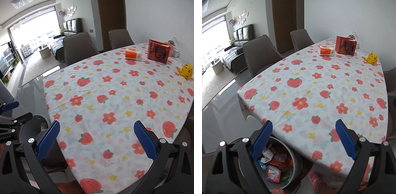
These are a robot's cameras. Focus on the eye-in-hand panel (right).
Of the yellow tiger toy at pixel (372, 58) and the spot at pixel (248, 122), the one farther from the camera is the spot at pixel (248, 122).
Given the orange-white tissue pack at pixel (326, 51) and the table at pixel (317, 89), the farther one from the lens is the orange-white tissue pack.
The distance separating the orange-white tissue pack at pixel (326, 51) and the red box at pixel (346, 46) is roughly 0.225 m.
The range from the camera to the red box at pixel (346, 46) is 0.652 m.
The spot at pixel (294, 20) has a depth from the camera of 2.094 m.
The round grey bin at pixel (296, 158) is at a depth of 0.270 m.
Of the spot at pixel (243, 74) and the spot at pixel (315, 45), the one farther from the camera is the spot at pixel (243, 74).
